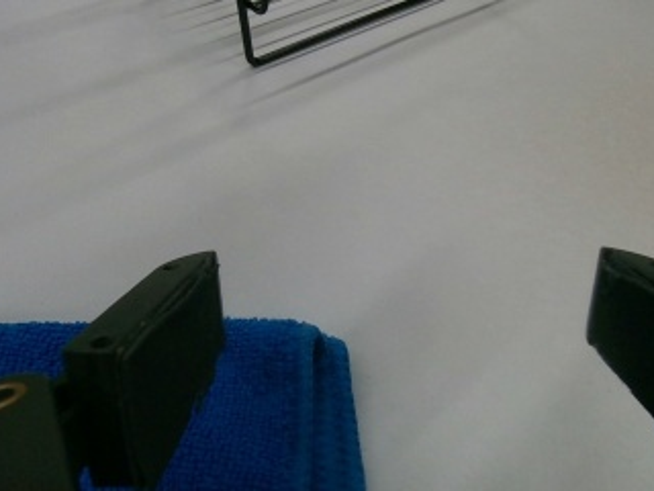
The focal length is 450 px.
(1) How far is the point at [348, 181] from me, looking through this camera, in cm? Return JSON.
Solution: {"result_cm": 19.7}
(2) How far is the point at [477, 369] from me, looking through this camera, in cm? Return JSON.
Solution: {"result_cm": 15.0}
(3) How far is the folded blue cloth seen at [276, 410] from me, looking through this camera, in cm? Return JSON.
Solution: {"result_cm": 14.0}
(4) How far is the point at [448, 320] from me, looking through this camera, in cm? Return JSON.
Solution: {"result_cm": 16.0}
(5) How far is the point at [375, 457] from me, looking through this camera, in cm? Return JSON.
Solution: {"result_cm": 13.4}
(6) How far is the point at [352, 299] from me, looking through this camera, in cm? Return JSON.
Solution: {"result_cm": 16.4}
